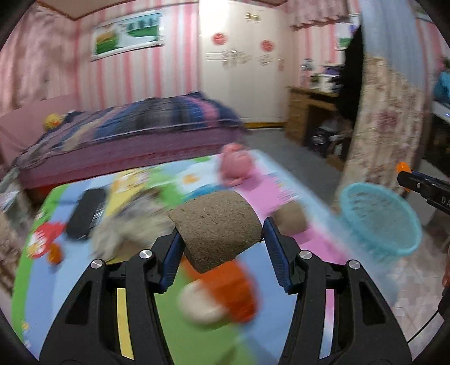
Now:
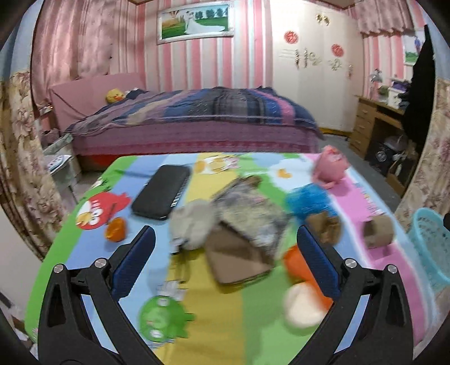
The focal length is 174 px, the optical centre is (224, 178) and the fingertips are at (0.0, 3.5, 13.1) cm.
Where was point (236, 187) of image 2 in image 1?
[136, 201]
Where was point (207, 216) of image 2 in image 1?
[115, 231]
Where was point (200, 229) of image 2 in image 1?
[111, 242]
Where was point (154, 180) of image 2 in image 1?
[81, 205]
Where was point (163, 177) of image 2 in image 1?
[87, 201]
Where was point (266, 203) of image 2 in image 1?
[163, 211]
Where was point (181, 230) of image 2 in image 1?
[96, 246]
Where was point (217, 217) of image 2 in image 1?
[119, 231]
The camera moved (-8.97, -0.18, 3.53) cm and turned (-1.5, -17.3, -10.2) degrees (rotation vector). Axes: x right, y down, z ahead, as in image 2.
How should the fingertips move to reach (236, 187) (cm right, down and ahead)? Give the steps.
In image 1: (136, 201)
Lens distortion: too large to triangulate
Estimated depth ≈ 27.6 cm
Right of the camera = (x - centre x) · depth / focal length = (236 - 224) · 27.6 / 174 = 1.9 cm
Down from the camera = (y - centre y) · depth / focal length = (187 - 178) · 27.6 / 174 = 1.4 cm
From the fingertips = (right, down, depth) - fingertips = (1.9, 1.4, 27.6) - (0.0, 3.5, 13.1) = (1.9, -2.1, 14.5) cm
Between the fingers? no
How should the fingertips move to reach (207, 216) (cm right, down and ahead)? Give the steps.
In image 1: (115, 231)
Lens distortion: too large to triangulate
Estimated depth ≈ 24.9 cm
Right of the camera = (x - centre x) · depth / focal length = (207 - 224) · 24.9 / 174 = -2.4 cm
Down from the camera = (y - centre y) · depth / focal length = (216 - 178) · 24.9 / 174 = 5.4 cm
From the fingertips = (right, down, depth) - fingertips = (-2.4, 5.4, 24.9) - (0.0, 3.5, 13.1) = (-2.4, 1.9, 11.8) cm
Between the fingers? no
